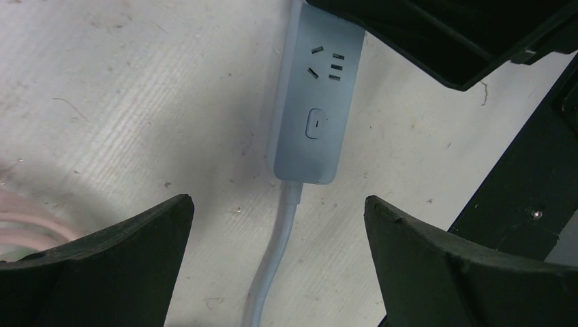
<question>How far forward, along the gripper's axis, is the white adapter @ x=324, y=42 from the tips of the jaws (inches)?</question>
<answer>Around 3.4 inches</answer>
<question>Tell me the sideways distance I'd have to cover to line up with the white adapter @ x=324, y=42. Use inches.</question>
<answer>Right by 1.0 inches</answer>
